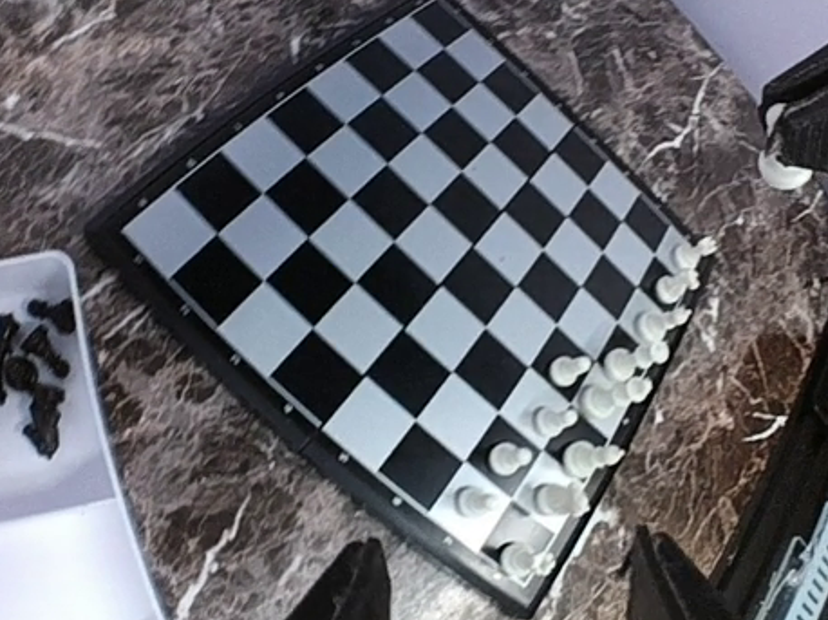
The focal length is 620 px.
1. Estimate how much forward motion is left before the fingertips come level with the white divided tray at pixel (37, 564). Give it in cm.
5.0 cm.
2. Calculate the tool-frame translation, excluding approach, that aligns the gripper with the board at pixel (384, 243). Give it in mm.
Left: 59 mm, then down: 41 mm.
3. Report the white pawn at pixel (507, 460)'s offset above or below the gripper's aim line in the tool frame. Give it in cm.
Down: 13.0 cm.
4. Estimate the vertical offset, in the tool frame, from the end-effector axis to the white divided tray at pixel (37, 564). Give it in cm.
Down: 11.4 cm.
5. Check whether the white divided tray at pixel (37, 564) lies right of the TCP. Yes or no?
No.
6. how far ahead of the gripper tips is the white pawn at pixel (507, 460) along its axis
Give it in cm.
15.9 cm.
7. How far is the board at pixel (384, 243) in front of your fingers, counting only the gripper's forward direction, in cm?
21.9 cm.
